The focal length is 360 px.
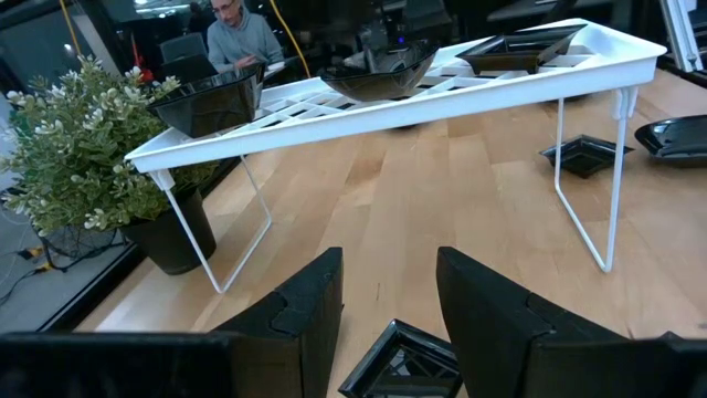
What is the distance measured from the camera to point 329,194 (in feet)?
1.554

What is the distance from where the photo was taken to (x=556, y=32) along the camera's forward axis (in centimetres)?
24.1

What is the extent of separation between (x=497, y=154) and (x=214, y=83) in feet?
1.107

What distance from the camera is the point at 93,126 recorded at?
0.909ft

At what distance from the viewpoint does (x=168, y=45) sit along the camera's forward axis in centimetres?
298.2

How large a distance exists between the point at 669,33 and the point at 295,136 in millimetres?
628

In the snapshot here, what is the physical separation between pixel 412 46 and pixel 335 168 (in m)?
0.294

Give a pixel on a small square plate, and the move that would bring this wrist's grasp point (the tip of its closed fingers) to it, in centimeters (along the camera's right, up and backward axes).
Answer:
(400, 359), offset (1.9, -8.4, -12.4)

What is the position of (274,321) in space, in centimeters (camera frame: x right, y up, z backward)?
(-1.5, -2.1, -6.3)

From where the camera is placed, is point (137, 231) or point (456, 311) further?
point (137, 231)

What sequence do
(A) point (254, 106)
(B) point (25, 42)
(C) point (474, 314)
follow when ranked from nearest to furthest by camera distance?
(C) point (474, 314) → (A) point (254, 106) → (B) point (25, 42)

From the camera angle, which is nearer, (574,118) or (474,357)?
(474,357)

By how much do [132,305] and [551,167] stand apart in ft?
1.553

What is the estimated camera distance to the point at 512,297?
0.236 feet

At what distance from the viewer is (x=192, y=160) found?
0.260 m

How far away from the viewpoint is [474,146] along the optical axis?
0.488m

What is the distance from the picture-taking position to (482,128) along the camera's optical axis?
0.534 meters

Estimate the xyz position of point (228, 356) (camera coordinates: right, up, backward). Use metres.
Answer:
(-0.013, -0.015, -0.035)
